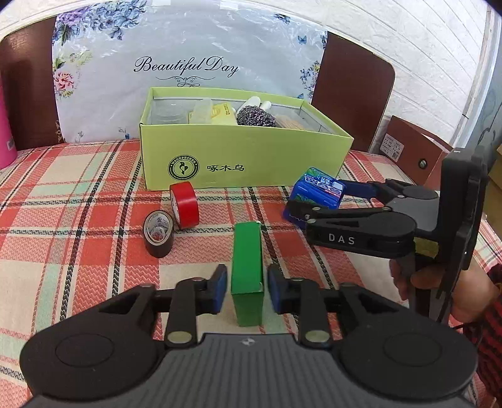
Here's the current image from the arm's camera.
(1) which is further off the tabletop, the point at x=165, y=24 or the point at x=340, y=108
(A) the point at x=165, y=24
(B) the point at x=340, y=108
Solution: (A)
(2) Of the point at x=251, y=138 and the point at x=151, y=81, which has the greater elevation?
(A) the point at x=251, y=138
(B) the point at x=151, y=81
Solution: (B)
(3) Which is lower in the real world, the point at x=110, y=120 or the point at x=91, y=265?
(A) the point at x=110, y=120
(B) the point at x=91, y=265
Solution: (B)
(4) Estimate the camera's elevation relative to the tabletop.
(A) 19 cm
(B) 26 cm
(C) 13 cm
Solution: (A)
